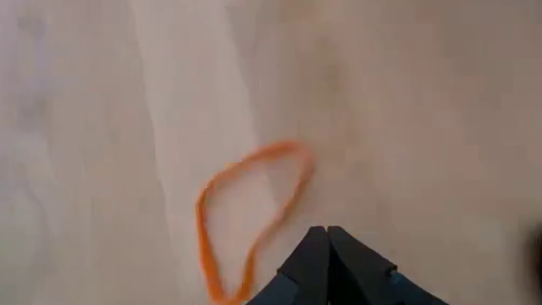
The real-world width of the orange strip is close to 3.6cm.
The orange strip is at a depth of 15.5cm.
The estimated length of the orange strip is 6.5cm.
